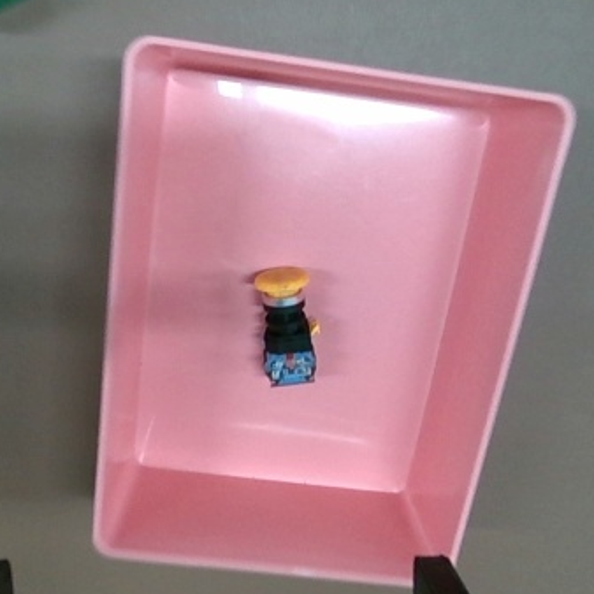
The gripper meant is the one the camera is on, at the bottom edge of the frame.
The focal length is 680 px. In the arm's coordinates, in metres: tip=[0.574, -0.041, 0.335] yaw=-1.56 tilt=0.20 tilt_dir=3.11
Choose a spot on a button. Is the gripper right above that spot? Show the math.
Button: at (289, 327)
Spot straight below the gripper: (242, 260)
Offset right in the picture: about 0.032 m
Offset up in the picture: about -0.041 m
Picture right, in the arm's axes = (cos(yaw), sin(yaw)) = (cos(-1.56), sin(-1.56)) = (0.011, -1.000)
Picture up, in the arm's axes = (-sin(yaw), cos(yaw)) = (1.000, 0.011)
Move = offset right * picture right + offset up * picture up = 0.032 * (0.011, -1.000) + (-0.041) * (1.000, 0.011) = (-0.041, -0.032) m
New position = tip + move = (0.574, -0.041) + (-0.041, -0.032) = (0.533, -0.073) m
Distance to move = sqrt((-0.041)^2 + (-0.032)^2) = 0.052 m
Lined up (within 0.02 m)? 0.052 >= 0.02, so no
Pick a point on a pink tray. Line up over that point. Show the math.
Pink tray: at (519, 301)
Spot straight below the gripper: (242, 260)
Offset right in the picture: about 0.163 m
Offset up in the picture: about -0.005 m
Picture right, in the arm's axes = (cos(yaw), sin(yaw)) = (cos(-1.56), sin(-1.56)) = (0.011, -1.000)
Picture up, in the arm's axes = (-sin(yaw), cos(yaw)) = (1.000, 0.011)
Move = offset right * picture right + offset up * picture up = 0.163 * (0.011, -1.000) + (-0.005) * (1.000, 0.011) = (-0.003, -0.163) m
New position = tip + move = (0.574, -0.041) + (-0.003, -0.163) = (0.571, -0.204) m
Distance to move = sqrt((-0.003)^2 + (-0.163)^2) = 0.163 m
Lined up before the move (within 0.02 m)? 0.163 >= 0.02, so no
